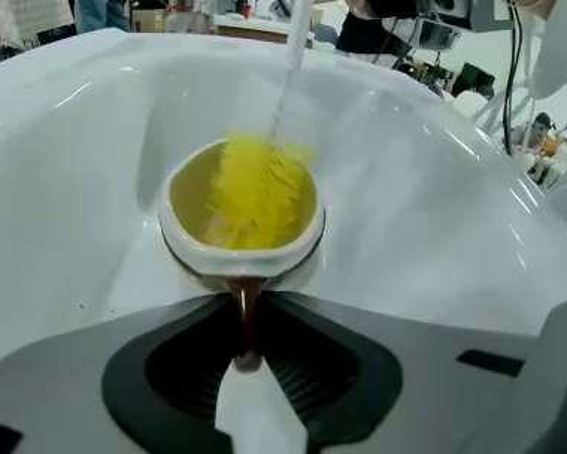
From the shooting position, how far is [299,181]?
0.121m

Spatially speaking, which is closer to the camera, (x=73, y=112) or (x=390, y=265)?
(x=73, y=112)

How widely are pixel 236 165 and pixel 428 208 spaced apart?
0.473 feet

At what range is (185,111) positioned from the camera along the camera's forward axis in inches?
6.62

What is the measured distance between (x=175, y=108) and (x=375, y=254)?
0.702 feet

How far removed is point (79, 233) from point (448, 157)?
0.271m

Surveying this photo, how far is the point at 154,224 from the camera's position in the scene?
0.591ft

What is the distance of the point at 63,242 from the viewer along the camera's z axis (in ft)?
0.356

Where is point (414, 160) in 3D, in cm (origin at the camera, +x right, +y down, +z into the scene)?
(10.5, -4.9, 16.8)

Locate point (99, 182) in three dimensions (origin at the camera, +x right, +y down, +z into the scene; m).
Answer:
(-0.134, -0.028, 0.129)

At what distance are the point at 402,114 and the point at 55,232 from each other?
10.96 inches

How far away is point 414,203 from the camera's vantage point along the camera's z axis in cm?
17.0

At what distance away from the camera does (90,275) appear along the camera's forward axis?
0.129 m

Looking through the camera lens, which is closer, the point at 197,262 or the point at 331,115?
the point at 197,262

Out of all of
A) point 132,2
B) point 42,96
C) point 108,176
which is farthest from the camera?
point 132,2

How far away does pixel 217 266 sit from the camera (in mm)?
101

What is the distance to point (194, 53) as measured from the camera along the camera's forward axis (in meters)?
0.163

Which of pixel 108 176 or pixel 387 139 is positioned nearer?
pixel 108 176

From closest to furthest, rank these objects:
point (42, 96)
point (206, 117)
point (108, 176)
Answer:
point (42, 96)
point (108, 176)
point (206, 117)

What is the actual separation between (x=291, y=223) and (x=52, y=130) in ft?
0.518

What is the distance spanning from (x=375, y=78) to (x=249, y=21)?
0.926m

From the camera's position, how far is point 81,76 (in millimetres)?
102

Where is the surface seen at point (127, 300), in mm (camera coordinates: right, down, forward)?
(-115, 61, 146)
